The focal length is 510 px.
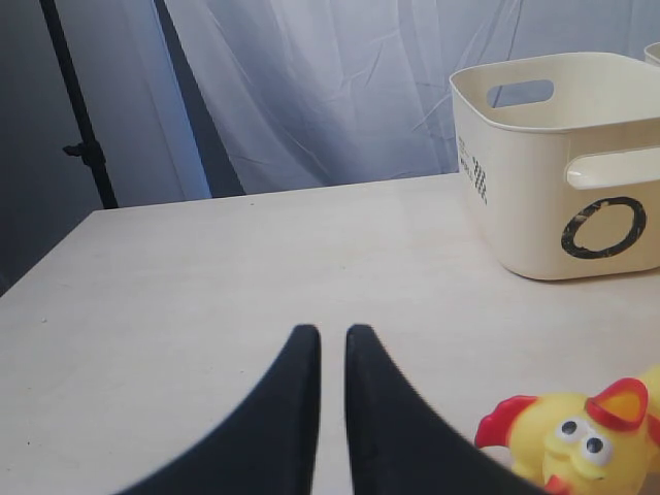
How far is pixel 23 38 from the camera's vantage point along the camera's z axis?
34.52 inches

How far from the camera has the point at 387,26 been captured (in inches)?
29.72

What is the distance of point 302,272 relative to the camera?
1.702 feet

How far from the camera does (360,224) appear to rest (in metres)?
0.59

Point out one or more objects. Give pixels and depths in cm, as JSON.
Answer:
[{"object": "black stand pole", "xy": [77, 113], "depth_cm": 78.7}]

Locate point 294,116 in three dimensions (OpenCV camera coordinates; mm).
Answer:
(-59, -189, 883)

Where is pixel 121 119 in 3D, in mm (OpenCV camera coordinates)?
(-411, -209, 1014)

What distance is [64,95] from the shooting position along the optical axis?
887mm

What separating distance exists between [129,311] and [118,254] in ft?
0.45

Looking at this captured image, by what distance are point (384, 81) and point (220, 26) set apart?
0.29 m

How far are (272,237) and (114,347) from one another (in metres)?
0.21

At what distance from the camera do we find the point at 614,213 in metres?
0.40

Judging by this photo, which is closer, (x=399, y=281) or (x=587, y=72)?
(x=399, y=281)

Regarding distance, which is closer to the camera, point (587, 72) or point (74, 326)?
point (74, 326)

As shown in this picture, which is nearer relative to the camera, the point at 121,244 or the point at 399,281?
the point at 399,281

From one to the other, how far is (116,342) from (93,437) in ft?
0.35

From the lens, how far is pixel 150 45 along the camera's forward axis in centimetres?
92.9

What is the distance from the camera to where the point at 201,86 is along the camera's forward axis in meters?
0.92
